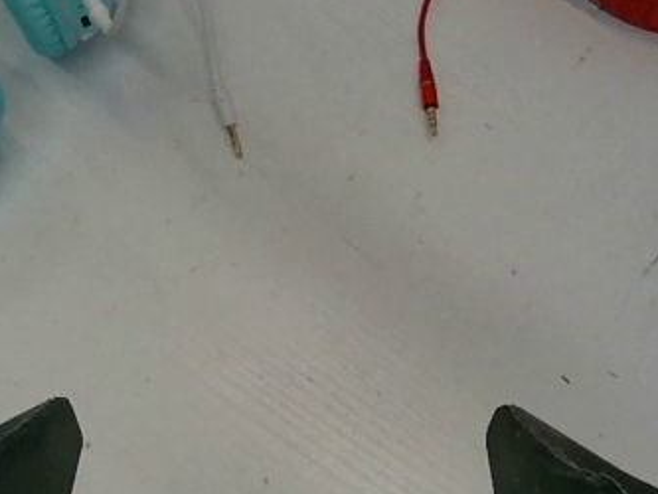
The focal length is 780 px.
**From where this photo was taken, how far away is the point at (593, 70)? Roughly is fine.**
around 38 centimetres

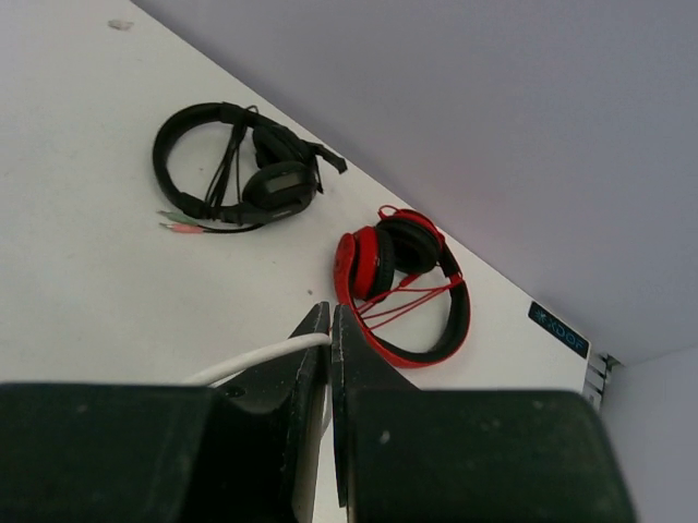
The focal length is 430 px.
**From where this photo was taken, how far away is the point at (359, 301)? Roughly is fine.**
around 49 centimetres

